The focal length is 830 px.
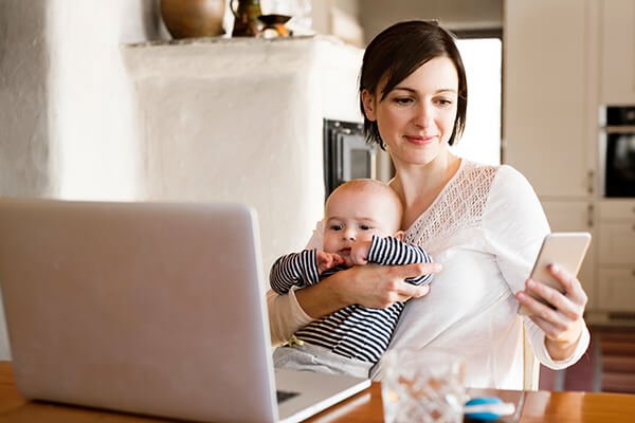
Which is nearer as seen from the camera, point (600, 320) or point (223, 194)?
point (223, 194)

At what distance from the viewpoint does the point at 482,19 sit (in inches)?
246

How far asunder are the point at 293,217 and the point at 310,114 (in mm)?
367

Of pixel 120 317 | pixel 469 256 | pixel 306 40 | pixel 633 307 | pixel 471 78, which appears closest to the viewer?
pixel 120 317

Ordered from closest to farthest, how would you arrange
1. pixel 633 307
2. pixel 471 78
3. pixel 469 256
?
1. pixel 469 256
2. pixel 471 78
3. pixel 633 307

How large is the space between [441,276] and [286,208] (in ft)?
4.93

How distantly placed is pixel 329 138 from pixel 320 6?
2555 mm

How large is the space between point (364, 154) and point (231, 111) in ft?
2.23

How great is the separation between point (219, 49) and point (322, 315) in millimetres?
1667

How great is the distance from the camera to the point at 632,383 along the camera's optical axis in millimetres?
3936

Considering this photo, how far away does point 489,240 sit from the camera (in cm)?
152

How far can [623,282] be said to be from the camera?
530 centimetres

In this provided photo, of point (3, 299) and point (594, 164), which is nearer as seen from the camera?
point (3, 299)

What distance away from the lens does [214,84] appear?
10.0ft

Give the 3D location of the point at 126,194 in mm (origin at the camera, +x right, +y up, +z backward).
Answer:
(-699, 64, -3053)

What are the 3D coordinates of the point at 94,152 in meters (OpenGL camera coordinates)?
(-0.77, 0.20, -2.87)

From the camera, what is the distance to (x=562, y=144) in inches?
211

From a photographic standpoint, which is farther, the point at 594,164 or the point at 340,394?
the point at 594,164

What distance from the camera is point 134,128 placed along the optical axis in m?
3.11

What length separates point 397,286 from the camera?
142cm

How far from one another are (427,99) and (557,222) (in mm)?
4035

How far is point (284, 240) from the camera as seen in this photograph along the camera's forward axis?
9.78 ft

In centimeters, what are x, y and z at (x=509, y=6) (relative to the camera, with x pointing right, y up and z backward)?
(124, 132, -538)
